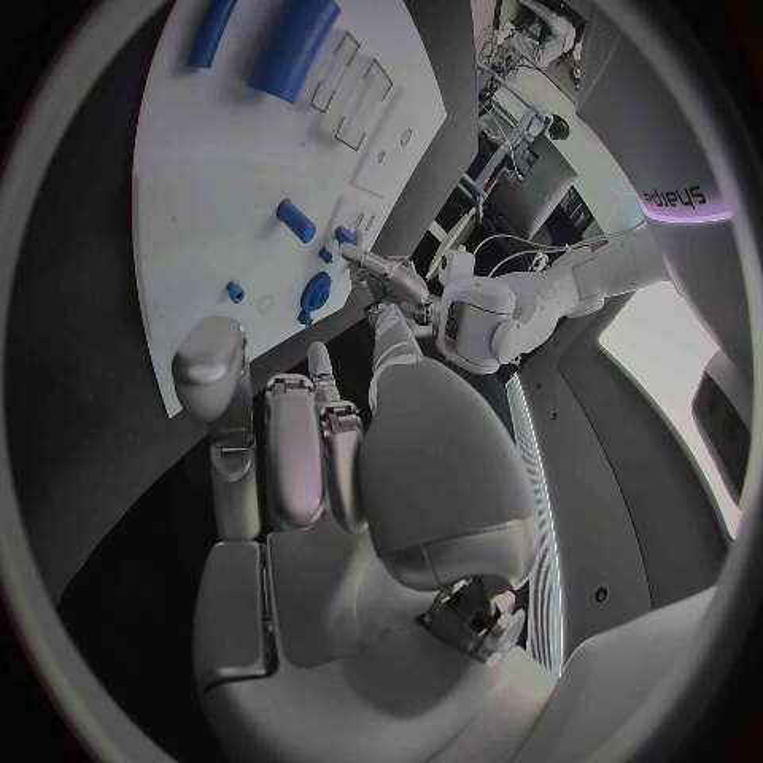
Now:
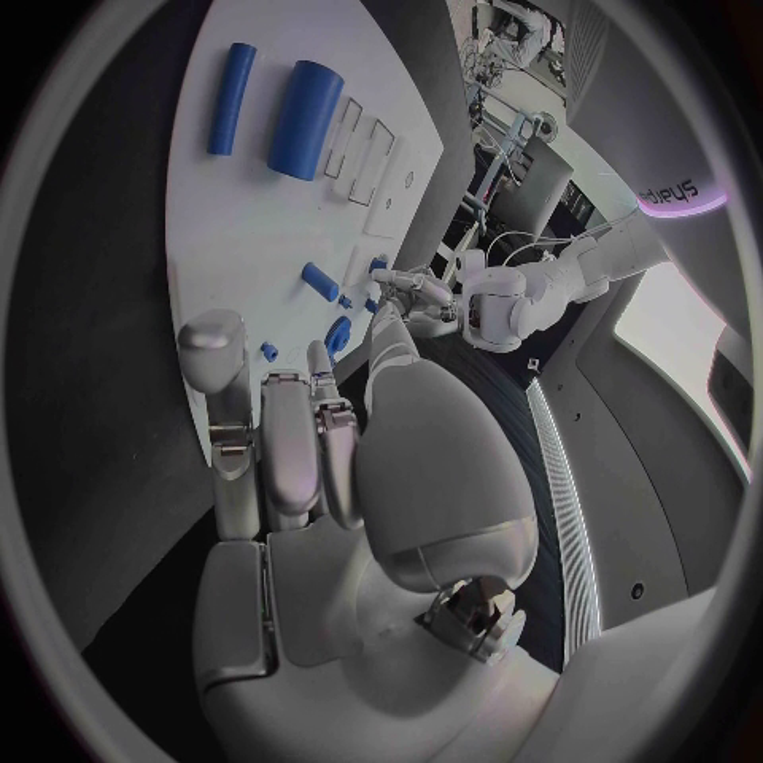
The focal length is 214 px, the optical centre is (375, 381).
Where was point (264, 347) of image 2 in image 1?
[230, 286]
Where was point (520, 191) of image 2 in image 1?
[521, 185]
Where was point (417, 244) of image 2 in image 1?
[409, 212]
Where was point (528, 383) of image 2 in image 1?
[508, 377]
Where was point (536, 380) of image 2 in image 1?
[516, 375]
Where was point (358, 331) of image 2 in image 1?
[339, 292]
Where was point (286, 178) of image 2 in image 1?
[268, 100]
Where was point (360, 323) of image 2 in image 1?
[341, 284]
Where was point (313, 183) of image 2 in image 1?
[297, 111]
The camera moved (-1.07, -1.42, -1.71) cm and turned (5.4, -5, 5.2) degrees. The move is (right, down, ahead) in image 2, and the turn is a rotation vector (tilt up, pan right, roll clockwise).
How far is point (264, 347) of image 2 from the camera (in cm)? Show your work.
Same point in image 1: (230, 286)
Lens distortion: too large to triangulate
Estimated depth: about 18.7 cm
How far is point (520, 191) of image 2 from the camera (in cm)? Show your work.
Same point in image 1: (521, 185)
Lens distortion: too large to triangulate
Estimated depth: about 101.7 cm
